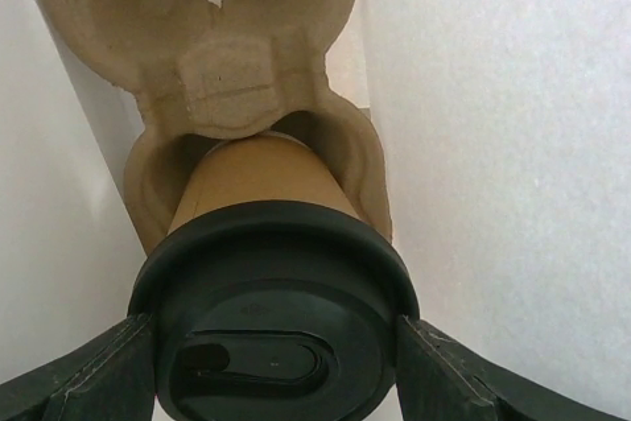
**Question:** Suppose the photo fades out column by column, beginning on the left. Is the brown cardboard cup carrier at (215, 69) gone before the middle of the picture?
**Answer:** Yes.

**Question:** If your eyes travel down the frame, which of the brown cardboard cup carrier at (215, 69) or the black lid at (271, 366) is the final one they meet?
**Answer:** The black lid.

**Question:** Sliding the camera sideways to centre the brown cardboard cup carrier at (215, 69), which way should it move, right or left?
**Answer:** Left.

